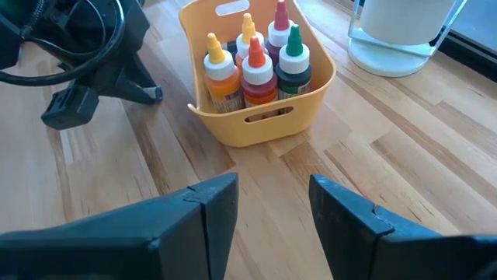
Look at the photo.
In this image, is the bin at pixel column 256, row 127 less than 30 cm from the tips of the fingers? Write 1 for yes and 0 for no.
1

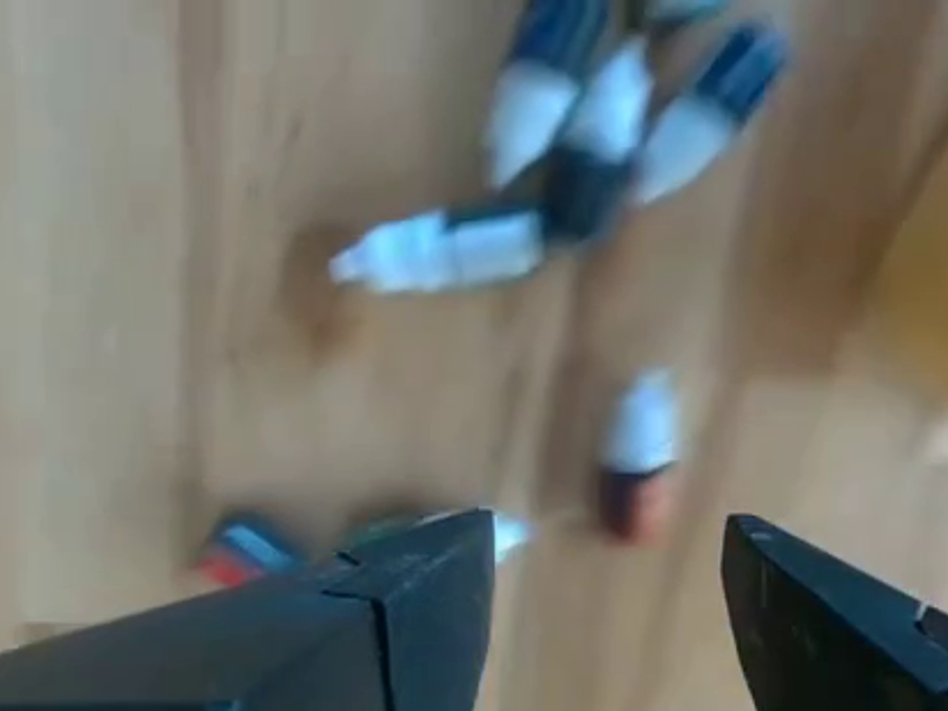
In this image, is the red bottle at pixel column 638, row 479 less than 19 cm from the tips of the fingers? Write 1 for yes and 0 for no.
1

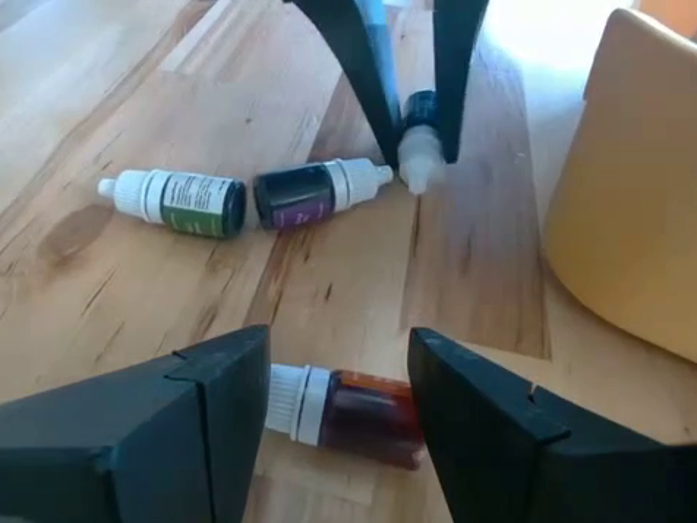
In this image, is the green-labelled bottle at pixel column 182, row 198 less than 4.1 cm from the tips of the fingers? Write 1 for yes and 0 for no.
0

